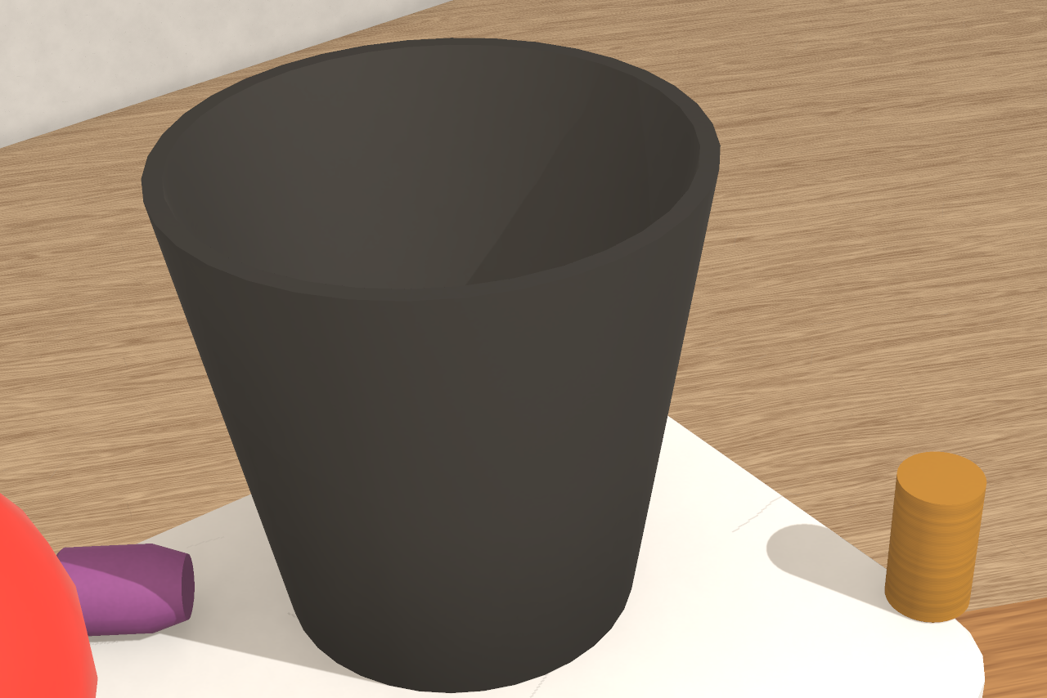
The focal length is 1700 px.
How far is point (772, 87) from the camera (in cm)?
333.0
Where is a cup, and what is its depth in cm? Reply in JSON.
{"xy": [443, 408], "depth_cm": 23.1}
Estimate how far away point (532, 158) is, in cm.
29.2
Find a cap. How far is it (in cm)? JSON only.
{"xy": [934, 535], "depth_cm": 27.3}
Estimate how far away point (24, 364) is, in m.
2.59
